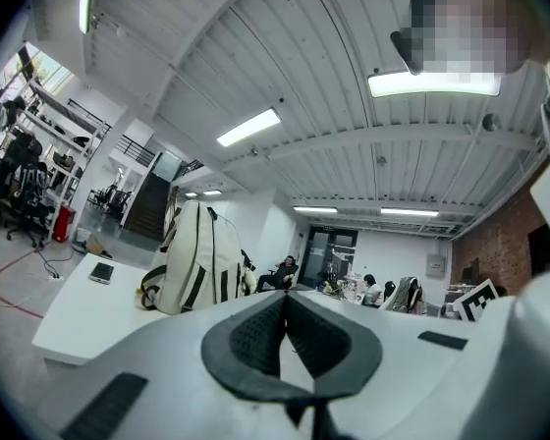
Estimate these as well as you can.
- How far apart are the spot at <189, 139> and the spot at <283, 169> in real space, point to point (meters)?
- Approximately 2.17 meters.
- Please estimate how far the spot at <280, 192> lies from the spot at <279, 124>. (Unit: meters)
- Approximately 2.19 meters.
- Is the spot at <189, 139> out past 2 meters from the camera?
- Yes.
